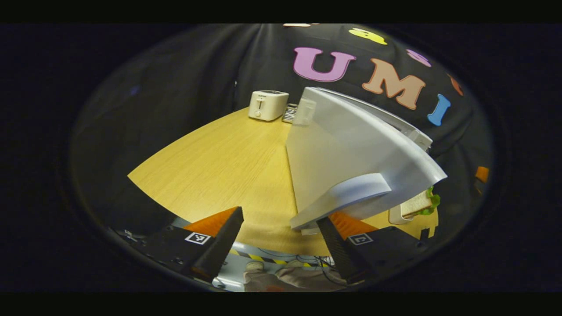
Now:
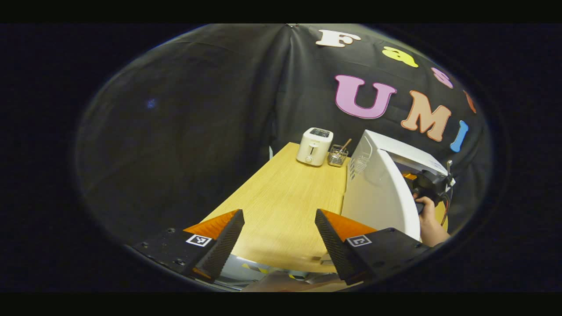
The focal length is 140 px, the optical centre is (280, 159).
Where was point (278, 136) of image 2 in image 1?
[239, 102]
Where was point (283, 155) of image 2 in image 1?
[237, 114]
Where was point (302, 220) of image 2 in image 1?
[230, 159]
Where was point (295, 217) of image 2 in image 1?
[223, 157]
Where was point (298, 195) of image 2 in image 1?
[235, 140]
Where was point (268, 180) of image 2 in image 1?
[212, 129]
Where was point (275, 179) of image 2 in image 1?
[218, 128]
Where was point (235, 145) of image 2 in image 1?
[191, 103]
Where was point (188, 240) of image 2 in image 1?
on the gripper
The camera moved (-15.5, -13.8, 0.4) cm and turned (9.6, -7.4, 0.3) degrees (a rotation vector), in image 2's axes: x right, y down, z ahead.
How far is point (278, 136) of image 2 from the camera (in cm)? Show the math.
Same point in image 1: (239, 102)
Lens distortion: too large to triangulate
Depth ≈ 88.5 cm
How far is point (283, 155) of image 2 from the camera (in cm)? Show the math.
Same point in image 1: (237, 114)
Lens distortion: too large to triangulate
Depth ≈ 74.1 cm
